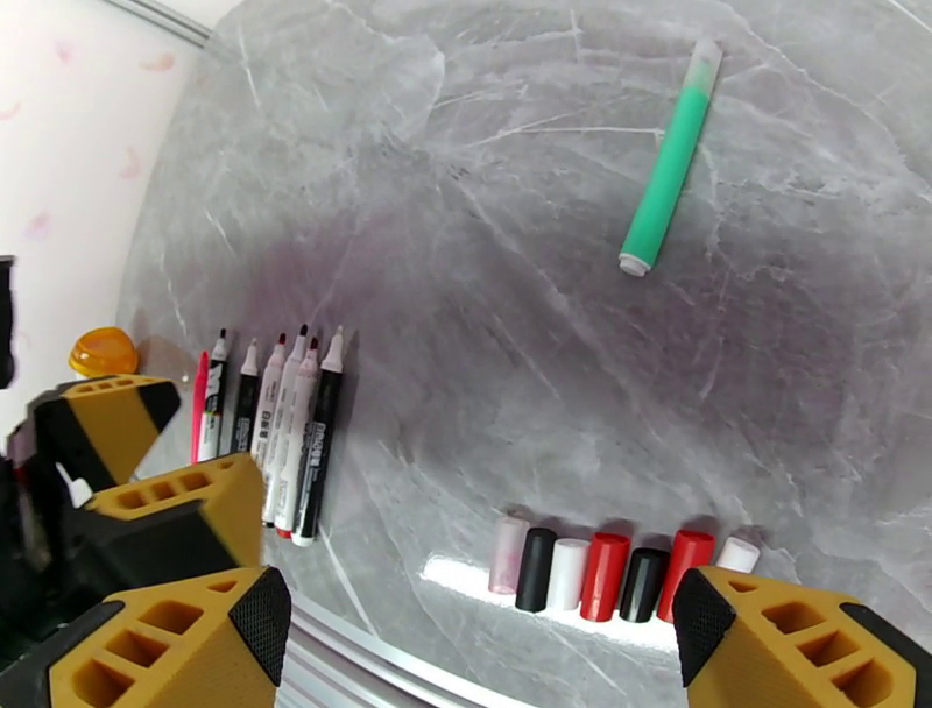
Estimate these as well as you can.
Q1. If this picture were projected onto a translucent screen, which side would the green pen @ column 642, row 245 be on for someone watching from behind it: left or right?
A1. left

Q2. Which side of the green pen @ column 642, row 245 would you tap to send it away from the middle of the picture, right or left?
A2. left

